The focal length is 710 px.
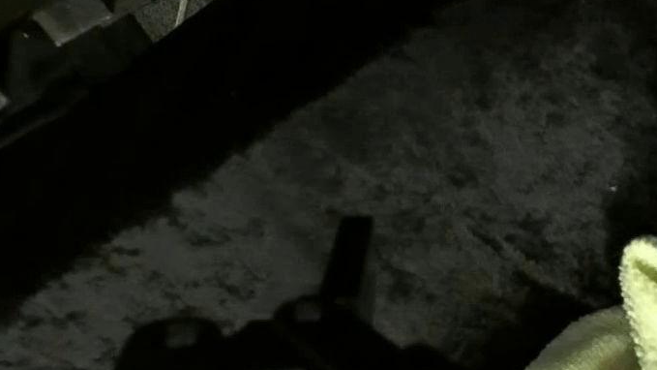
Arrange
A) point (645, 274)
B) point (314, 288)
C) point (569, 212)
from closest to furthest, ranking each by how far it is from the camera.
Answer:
point (645, 274) < point (569, 212) < point (314, 288)

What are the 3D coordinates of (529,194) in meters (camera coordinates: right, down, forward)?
(0.061, 0.003, 0.209)

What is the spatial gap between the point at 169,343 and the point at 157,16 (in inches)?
43.07

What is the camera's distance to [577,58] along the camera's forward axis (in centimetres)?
18.5

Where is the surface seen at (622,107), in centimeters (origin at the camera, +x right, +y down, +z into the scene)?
(8.3, -2.2, 19.2)

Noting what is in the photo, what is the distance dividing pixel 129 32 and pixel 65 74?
0.457 feet

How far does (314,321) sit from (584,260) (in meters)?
0.134

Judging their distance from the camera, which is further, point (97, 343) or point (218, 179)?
point (97, 343)

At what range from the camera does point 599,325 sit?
0.719 feet

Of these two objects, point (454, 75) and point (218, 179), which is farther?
point (218, 179)

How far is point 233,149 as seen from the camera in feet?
0.688

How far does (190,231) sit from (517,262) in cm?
10.2

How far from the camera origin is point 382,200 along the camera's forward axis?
213 millimetres

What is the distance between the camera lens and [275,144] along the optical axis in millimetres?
206

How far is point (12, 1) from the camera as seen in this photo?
21.7 cm

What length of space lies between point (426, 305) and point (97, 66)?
106.3cm

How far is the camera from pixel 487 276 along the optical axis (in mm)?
226

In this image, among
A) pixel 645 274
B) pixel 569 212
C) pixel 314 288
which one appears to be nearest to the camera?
pixel 645 274

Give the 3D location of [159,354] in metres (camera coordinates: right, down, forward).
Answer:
(-0.024, 0.024, 0.108)

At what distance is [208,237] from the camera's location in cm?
22.4

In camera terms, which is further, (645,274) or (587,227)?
(587,227)

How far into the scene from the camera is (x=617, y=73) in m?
0.186

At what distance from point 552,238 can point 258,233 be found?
91 millimetres
